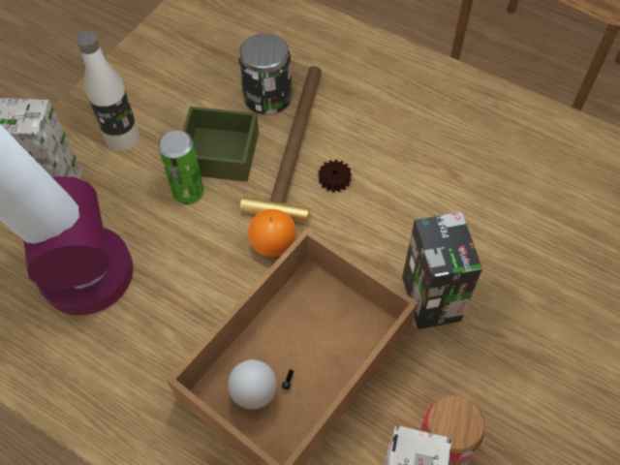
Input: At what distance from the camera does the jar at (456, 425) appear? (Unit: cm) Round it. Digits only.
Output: 88
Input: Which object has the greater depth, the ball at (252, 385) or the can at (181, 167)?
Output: can
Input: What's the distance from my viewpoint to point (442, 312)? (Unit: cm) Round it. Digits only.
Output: 103
